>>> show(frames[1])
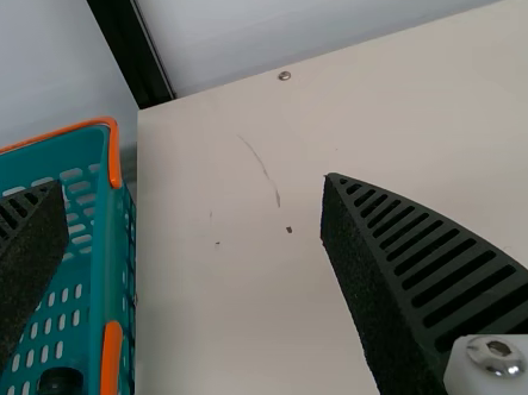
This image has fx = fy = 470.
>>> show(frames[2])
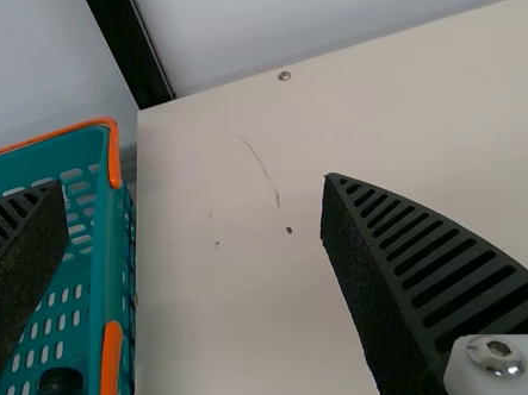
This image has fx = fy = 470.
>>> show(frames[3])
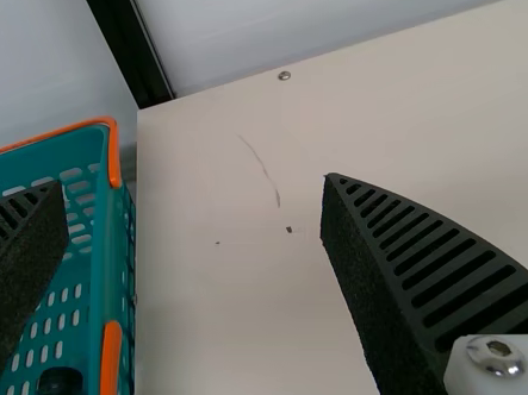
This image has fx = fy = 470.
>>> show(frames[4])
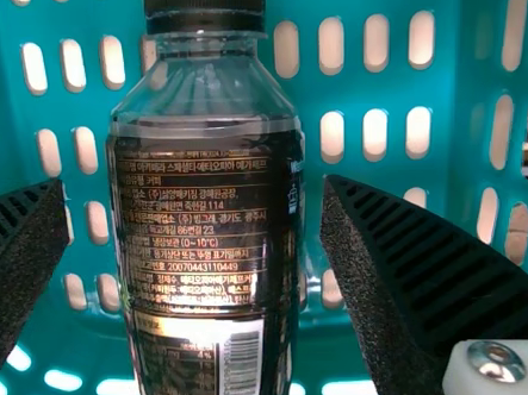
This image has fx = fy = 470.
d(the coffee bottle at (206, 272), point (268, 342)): 3.5 centimeters
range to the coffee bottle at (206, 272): 14.5 centimeters
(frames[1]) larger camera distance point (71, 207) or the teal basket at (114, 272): point (71, 207)
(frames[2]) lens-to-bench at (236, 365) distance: 31.4 centimeters
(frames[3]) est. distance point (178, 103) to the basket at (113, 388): 36.3 centimeters
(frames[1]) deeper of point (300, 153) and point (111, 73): point (111, 73)
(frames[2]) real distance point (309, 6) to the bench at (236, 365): 42.0 centimeters
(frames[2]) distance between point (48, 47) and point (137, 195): 23.1 centimeters
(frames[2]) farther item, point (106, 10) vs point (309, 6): point (309, 6)
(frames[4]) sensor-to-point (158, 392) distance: 16.4 centimeters
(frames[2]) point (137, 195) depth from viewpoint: 44.5 centimeters
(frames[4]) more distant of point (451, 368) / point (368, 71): point (368, 71)
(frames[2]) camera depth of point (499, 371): 7.0 centimeters
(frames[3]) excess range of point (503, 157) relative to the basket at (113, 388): 14.3 centimeters
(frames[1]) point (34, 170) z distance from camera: 47.6 centimeters
